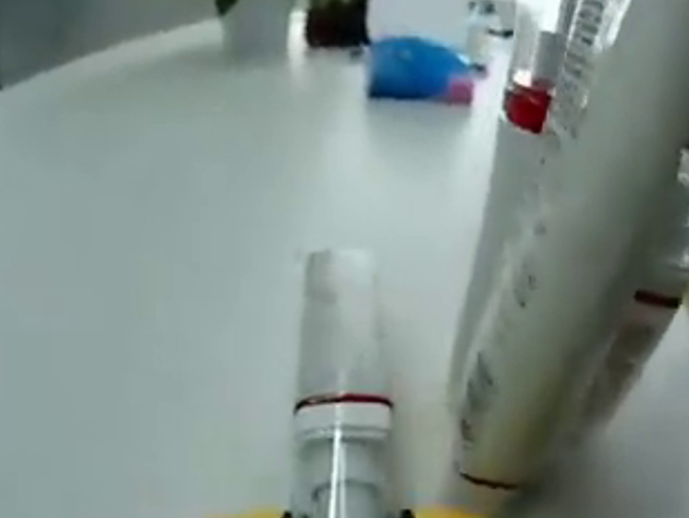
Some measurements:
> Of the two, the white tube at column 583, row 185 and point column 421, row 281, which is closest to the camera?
The white tube at column 583, row 185.
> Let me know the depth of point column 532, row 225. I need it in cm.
8.6 cm.
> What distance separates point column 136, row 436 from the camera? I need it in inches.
6.5 in.
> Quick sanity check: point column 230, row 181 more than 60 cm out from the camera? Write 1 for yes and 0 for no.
0
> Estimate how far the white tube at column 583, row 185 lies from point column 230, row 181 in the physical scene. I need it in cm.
31.0 cm.
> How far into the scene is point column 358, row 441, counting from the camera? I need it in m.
0.120 m.
